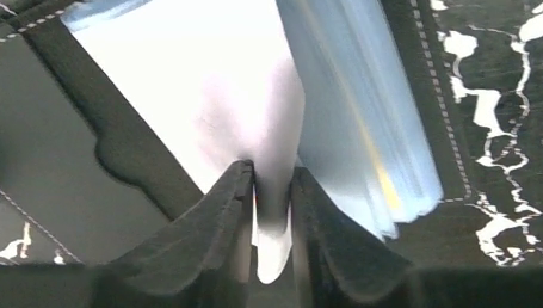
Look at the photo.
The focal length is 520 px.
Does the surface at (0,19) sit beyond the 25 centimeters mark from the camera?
No.
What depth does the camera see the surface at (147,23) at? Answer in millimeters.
Around 129 millimeters.
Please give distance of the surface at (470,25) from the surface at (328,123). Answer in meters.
Around 0.045 meters.
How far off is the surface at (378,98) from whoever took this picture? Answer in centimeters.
Around 13.9 centimeters.
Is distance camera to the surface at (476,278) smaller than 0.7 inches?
No.
